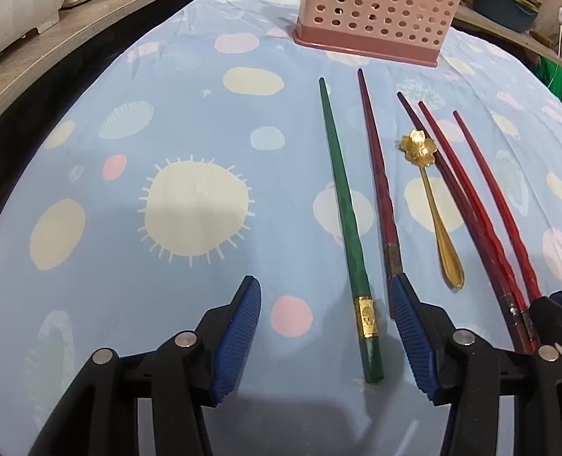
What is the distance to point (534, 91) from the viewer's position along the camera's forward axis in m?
0.320

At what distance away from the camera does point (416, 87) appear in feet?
0.826

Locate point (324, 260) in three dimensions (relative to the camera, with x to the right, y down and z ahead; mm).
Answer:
(21, 16, 146)

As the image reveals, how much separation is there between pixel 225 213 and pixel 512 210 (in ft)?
0.640

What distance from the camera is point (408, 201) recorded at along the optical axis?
17.0 cm

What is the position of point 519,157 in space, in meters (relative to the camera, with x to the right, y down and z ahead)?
(0.216, -0.061, 0.205)

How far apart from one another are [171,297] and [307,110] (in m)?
0.164

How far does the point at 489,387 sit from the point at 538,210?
0.201 metres

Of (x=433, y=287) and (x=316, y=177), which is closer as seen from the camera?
(x=433, y=287)

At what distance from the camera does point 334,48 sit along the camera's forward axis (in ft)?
0.927

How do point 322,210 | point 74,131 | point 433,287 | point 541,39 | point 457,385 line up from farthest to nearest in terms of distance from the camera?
point 541,39 → point 74,131 → point 322,210 → point 433,287 → point 457,385

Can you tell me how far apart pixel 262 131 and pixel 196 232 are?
0.088m

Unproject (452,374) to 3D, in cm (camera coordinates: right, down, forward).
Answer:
(4.2, 3.9, 6.2)

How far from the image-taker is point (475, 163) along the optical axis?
7.68 inches

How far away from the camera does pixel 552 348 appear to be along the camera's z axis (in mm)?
53

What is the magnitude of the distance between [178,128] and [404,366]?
0.199 meters

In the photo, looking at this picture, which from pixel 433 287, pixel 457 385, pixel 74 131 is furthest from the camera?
pixel 74 131

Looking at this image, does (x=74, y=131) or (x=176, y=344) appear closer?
(x=176, y=344)

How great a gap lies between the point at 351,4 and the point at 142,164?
0.257 m

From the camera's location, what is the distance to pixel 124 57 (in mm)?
267

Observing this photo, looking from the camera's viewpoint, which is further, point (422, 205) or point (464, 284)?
point (422, 205)

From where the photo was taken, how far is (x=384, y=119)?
216 mm

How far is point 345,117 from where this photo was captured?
214 millimetres
